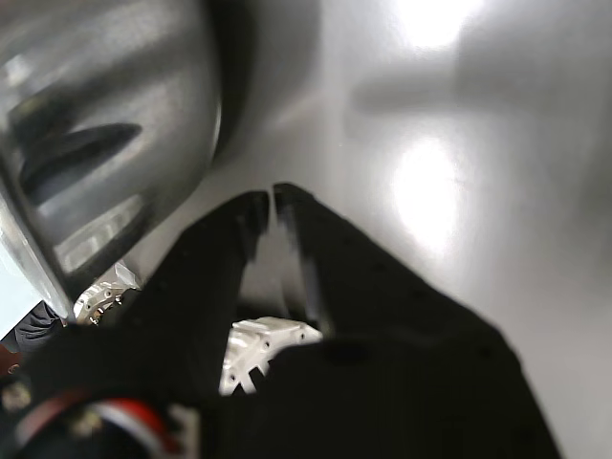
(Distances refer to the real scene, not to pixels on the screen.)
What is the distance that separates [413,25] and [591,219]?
0.268 ft

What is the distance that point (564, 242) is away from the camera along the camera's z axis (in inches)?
4.41

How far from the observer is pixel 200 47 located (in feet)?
0.410

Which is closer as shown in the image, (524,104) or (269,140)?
(524,104)

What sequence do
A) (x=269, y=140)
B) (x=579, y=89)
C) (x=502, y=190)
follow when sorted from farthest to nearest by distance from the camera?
(x=269, y=140)
(x=502, y=190)
(x=579, y=89)

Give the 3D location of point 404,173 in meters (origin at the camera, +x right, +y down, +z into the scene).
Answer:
(0.038, -0.021, 0.140)

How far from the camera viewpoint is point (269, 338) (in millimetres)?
198

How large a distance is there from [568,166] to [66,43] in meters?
0.146

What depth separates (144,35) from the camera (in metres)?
0.105

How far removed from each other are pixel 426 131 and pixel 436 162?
0.037 ft

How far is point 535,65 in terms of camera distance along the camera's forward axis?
89 millimetres

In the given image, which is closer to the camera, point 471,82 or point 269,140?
point 471,82

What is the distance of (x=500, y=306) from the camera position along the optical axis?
144mm

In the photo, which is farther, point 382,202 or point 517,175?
point 382,202

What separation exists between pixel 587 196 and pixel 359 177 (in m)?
0.086

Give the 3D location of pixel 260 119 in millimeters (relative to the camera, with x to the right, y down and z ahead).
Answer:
(-15, -47, 165)

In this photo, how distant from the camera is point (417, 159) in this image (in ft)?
0.437

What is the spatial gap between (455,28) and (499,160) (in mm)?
43

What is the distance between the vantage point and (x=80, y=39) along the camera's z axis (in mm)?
88

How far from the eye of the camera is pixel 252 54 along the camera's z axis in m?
0.146

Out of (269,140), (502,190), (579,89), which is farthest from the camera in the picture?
(269,140)

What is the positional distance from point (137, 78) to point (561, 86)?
0.402 feet

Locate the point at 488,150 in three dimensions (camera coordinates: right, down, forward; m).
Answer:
(0.059, -0.025, 0.115)
